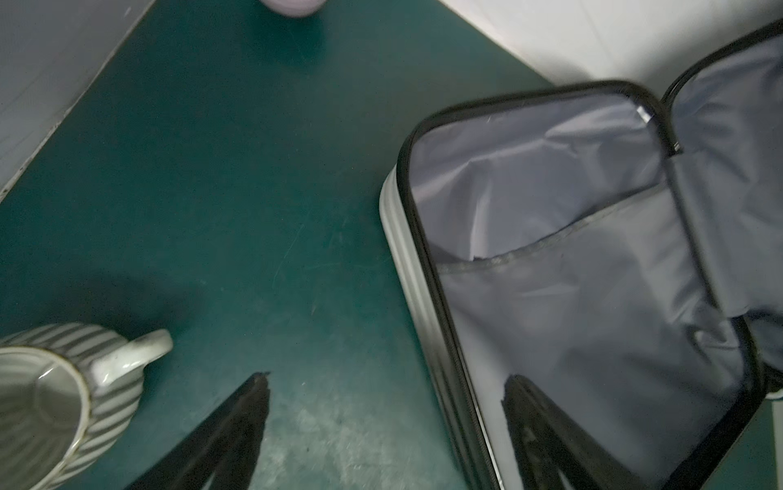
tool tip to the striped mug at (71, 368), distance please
8.5 inches
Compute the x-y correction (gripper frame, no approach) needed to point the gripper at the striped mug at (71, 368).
left 7.9 inches and down 2.2 inches
